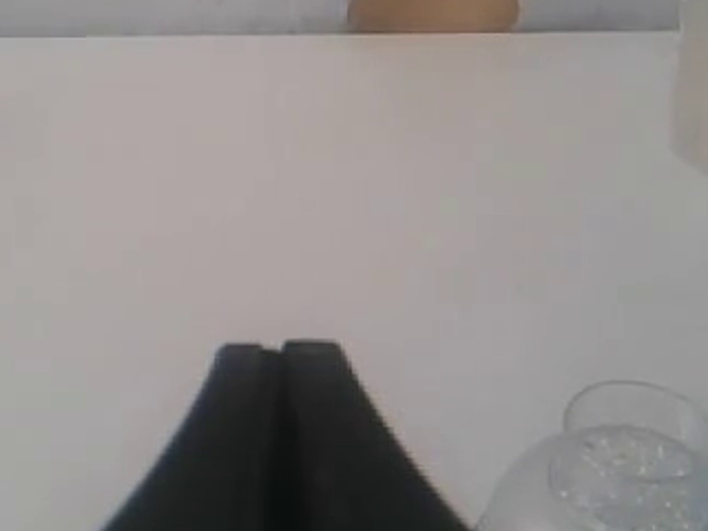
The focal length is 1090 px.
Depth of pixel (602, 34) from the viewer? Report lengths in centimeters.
70.3
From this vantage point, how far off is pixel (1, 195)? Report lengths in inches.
21.0
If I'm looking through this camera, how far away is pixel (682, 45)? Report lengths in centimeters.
53.8
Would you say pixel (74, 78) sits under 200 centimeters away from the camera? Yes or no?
Yes.
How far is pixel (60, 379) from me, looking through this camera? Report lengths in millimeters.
422
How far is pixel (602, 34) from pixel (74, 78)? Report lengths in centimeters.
33.7
